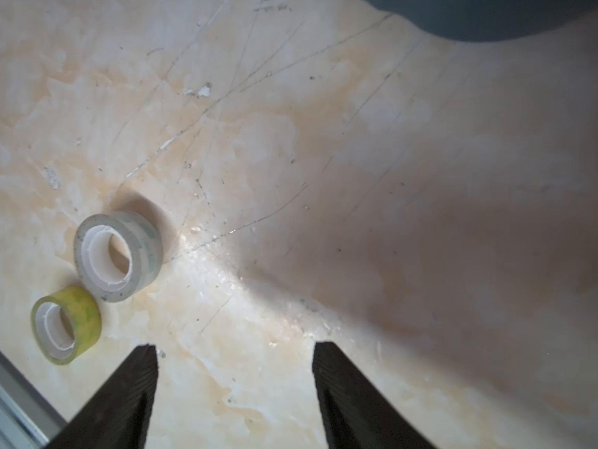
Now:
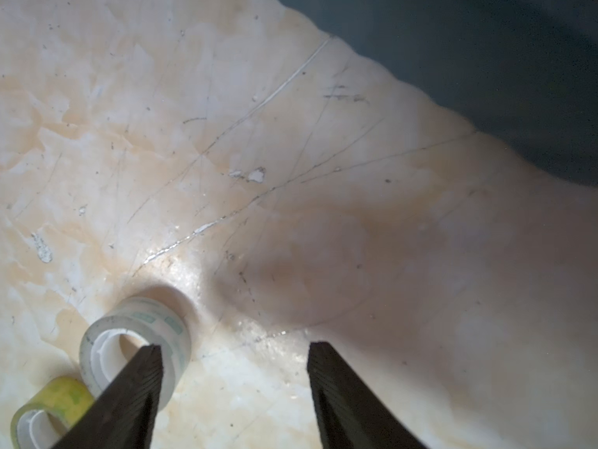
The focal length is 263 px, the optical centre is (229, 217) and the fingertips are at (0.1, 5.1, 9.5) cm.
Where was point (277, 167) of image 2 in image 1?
[220, 81]
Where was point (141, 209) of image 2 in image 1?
[120, 134]
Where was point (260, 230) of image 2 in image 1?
[210, 139]
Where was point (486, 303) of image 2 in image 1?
[409, 183]
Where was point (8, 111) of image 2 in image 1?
[26, 69]
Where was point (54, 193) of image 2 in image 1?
[58, 131]
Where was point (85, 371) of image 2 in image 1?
[82, 274]
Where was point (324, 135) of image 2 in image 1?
[256, 45]
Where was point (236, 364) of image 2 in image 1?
[198, 263]
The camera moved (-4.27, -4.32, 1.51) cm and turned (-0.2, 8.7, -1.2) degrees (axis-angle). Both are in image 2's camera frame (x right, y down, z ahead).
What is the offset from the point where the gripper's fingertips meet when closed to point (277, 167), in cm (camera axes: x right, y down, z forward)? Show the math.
Match in image 1: (220, 81)
Lens distortion: small
With the camera's turn undone = (220, 81) rotated by (0.2, -8.7, 1.2) degrees = (182, 77)
Parallax in x = 182 - 277 = -95 px
Pixels from centre = 182 - 229 = -47 px
Depth = (focal length × move right - pixels from centre × move ahead) / parallax = (263 × (-4.27) - (-47) × 1.51) / (-95) = (-1123.01 - (-70.97)) / (-95) = -1052.04 / (-95) = 11.1 cm
Right of the camera ≈ 2.0 cm
Down from the camera ≈ -1.9 cm
Offset = (right, down, depth) - fingertips = (2.0, -1.9, 11.1) - (0.1, 5.1, 9.5) = (1.9, -7.0, 1.6) cm
Between the fingers? no
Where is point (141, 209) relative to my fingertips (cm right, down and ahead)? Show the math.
Match in image 1: (120, 134)
Lens distortion: small
With the camera's turn undone = (120, 134) rotated by (0.2, -8.7, 1.2) degrees = (71, 123)
Parallax in y = 123 - 209 = -86 px
Pixels from centre = 123 - 217 = -94 px
Depth = (focal length × move down - pixels from centre × move ahead) / parallax = (263 × (-4.32) - (-94) × 1.51) / (-86) = (-1136.16 - (-141.94)) / (-86) = -994.22 / (-86) = 11.6 cm
Right of the camera = (x - centre x) × depth / focal length = (141 - 229) × 11.6 / 263 = -3.9 cm
Down from the camera = (y - centre y) × depth / focal length = (209 - 217) × 11.6 / 263 = -0.4 cm
Offset = (right, down, depth) - fingertips = (-3.9, -0.4, 11.6) - (0.1, 5.1, 9.5) = (-4.0, -5.5, 2.1) cm
Between the fingers? no
